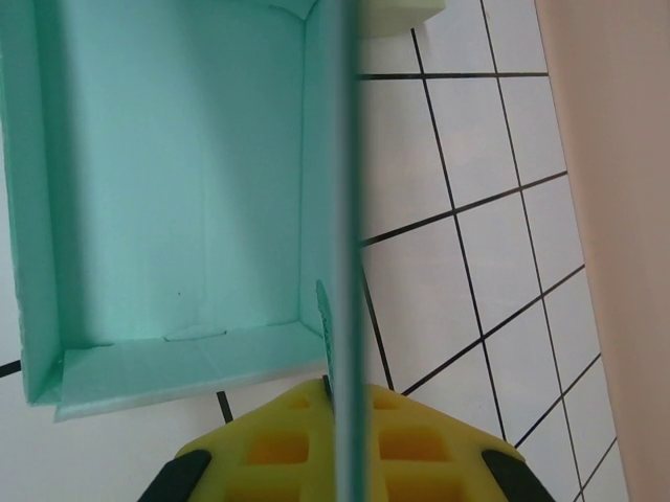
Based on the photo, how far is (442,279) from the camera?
29.1 cm

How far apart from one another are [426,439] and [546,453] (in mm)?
371

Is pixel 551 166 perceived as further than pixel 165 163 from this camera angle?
Yes

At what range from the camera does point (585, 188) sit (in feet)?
1.43

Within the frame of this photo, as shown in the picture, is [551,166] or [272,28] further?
[551,166]

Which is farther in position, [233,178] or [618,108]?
[618,108]

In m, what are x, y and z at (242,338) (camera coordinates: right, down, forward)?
(-0.042, 0.038, 0.190)

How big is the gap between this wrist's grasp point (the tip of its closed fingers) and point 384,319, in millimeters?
166

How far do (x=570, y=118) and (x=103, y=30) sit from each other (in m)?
0.43

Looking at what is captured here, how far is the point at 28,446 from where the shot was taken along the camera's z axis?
0.484 ft

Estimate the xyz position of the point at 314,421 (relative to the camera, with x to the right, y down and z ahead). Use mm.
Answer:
(-4, 29, 72)

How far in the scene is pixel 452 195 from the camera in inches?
11.99

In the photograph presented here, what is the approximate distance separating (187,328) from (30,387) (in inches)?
2.35

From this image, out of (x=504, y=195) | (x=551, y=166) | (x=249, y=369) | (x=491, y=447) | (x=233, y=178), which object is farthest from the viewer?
(x=551, y=166)

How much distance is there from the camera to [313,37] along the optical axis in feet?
0.66

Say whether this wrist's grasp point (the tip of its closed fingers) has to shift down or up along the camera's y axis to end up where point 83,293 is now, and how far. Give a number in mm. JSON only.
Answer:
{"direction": "up", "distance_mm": 19}

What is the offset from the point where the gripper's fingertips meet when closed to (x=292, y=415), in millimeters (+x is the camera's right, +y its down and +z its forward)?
(-10, -6, -19)

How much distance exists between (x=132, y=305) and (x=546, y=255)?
0.35 meters

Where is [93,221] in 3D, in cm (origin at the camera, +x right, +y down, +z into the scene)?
(-9.8, -1.4, 16.6)

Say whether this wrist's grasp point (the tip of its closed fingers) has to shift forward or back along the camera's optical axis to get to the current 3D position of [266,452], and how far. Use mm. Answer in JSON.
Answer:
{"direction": "back", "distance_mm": 23}

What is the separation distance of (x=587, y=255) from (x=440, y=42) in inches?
11.09

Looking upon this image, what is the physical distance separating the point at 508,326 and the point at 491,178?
12.3 centimetres

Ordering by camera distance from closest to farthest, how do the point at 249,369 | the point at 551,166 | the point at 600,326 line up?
1. the point at 249,369
2. the point at 551,166
3. the point at 600,326

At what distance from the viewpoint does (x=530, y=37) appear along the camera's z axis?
1.289ft

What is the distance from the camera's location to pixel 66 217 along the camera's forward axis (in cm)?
16.1

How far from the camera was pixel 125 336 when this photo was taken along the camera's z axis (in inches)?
6.72

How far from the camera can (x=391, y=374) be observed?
10.09 inches
